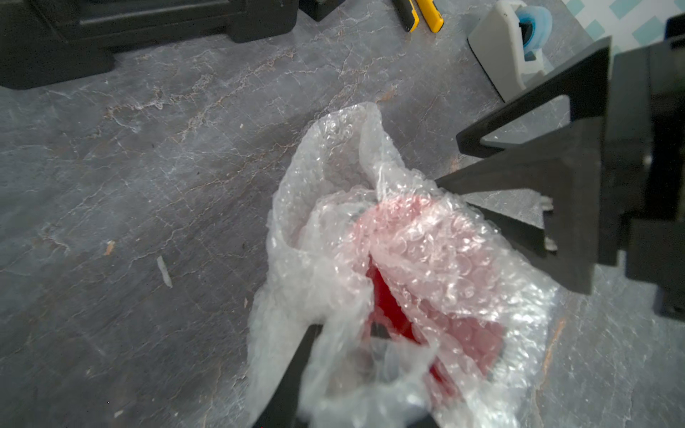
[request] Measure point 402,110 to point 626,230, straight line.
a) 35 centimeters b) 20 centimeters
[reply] b
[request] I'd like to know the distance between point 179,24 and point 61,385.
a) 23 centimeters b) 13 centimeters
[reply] a
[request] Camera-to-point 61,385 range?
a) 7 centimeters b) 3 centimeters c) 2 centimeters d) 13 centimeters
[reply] d
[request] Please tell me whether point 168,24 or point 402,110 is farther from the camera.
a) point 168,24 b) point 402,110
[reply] b
